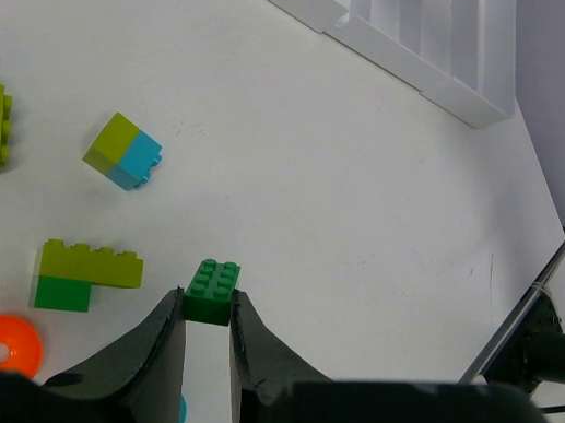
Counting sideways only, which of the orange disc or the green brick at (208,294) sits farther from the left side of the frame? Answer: The green brick
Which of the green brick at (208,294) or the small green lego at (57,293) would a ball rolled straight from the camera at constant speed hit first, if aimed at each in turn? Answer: The green brick
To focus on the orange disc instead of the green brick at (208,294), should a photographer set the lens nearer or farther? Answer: Farther
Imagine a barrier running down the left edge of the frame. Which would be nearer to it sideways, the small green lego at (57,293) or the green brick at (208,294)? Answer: The small green lego
